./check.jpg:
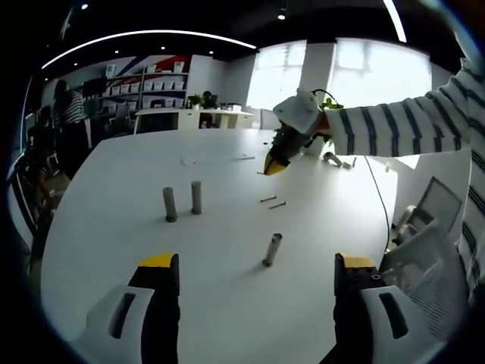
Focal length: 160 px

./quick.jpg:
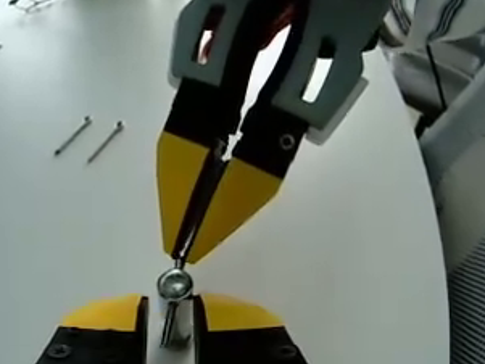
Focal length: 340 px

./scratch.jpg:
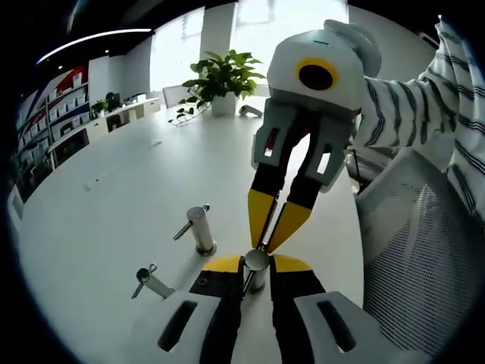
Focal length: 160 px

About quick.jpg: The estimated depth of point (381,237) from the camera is 23.3 cm.
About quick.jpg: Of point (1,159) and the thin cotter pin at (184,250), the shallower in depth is the thin cotter pin at (184,250).
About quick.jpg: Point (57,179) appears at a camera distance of 22.9 cm.
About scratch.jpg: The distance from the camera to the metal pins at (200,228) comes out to 14.9 cm.
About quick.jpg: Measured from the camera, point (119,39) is 41.7 cm away.
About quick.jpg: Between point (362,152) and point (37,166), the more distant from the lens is point (362,152).
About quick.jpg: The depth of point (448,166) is 30.2 cm.
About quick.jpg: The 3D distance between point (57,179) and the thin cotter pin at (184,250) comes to 15.4 cm.
